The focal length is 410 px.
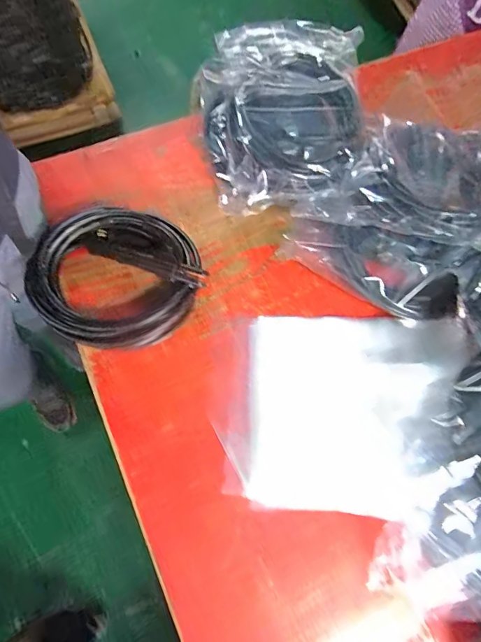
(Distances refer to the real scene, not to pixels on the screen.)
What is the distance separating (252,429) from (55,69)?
5.095 feet

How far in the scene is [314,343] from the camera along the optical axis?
66.1cm

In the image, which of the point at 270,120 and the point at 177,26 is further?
the point at 177,26

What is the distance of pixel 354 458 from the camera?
59.8 cm

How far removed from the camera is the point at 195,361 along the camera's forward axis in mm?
633

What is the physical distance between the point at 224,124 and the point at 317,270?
295 millimetres

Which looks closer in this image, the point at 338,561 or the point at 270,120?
the point at 338,561

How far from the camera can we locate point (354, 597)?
564 mm

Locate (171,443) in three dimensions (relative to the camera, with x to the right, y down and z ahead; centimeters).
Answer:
(-10.2, 18.1, 59.9)

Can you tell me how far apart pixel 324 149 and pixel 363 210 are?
133mm

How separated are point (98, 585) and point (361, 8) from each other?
2.61 m

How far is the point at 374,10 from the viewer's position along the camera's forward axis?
189.3cm

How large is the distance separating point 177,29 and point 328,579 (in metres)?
2.11

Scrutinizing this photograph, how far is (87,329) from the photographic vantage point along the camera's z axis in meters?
0.59

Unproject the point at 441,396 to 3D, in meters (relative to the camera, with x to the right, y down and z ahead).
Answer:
(0.288, 0.109, 0.581)

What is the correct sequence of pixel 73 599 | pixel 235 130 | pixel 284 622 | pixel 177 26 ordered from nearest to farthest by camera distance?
pixel 284 622 → pixel 235 130 → pixel 73 599 → pixel 177 26

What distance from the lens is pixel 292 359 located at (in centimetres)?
65.4

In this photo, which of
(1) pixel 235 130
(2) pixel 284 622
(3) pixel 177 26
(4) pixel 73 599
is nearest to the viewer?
(2) pixel 284 622

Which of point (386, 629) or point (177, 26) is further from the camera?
point (177, 26)

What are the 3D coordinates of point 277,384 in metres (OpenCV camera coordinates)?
(0.059, 0.100, 0.643)

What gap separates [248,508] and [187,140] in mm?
613

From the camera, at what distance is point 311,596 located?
56.4 centimetres

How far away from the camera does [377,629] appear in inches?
21.92
